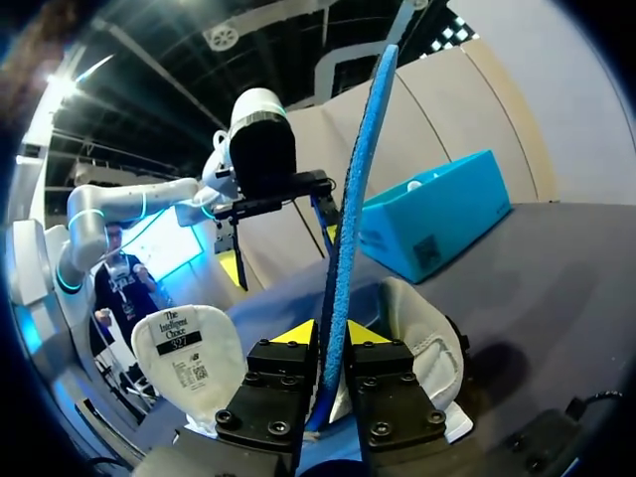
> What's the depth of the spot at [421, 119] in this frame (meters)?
1.53
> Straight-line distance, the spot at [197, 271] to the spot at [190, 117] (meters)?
3.96
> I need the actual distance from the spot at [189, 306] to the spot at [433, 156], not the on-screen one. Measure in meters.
2.00
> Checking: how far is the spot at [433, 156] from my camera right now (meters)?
1.62
